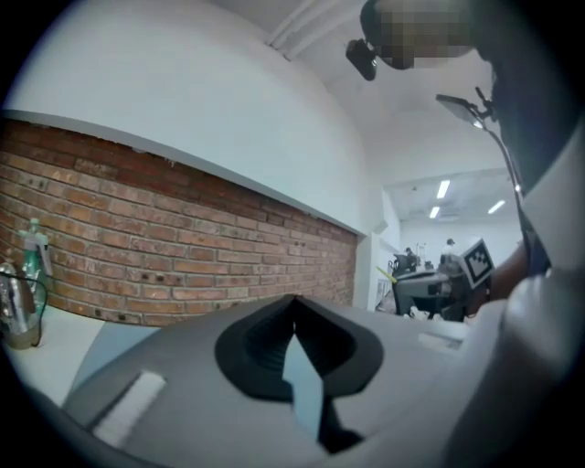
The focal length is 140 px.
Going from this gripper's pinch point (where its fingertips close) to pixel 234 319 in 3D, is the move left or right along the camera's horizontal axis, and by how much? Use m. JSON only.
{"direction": "left", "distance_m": 0.042}

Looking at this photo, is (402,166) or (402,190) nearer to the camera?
(402,166)

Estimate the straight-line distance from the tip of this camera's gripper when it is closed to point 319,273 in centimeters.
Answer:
101.3

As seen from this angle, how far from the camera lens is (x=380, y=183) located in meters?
1.618

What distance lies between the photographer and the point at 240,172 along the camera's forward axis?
50.0 cm

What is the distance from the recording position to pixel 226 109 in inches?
17.31

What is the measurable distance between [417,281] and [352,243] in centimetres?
147.8

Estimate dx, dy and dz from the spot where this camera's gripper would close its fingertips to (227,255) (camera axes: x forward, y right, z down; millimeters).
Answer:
(469, -301, 55)

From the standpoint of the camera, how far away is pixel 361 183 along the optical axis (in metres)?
1.546

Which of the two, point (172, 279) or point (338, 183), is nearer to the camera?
point (172, 279)

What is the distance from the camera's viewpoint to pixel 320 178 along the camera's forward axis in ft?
2.910

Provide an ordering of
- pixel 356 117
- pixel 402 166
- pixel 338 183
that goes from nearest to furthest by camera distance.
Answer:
pixel 338 183
pixel 402 166
pixel 356 117

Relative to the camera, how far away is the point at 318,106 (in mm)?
978

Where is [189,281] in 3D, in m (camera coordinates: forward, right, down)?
(0.458, -0.408, 0.198)

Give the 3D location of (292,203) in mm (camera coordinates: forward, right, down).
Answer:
(771, -5, -157)

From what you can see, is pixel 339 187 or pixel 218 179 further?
pixel 339 187

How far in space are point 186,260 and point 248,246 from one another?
10.99 inches

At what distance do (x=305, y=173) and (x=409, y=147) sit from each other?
6.000 feet

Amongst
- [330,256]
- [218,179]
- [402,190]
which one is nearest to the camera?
[218,179]

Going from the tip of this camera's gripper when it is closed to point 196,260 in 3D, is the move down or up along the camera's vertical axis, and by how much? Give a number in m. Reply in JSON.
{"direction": "down", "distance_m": 0.062}

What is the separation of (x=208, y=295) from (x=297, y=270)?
21.38 inches

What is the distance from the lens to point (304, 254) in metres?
0.948

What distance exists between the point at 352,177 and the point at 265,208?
1.061m

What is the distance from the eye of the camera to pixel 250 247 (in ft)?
2.179

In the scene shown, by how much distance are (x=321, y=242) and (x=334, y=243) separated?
0.714 feet

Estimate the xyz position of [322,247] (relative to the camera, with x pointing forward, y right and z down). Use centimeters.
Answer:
(110.5, 23.7, 13.0)

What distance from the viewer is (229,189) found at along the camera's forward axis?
1.964 ft
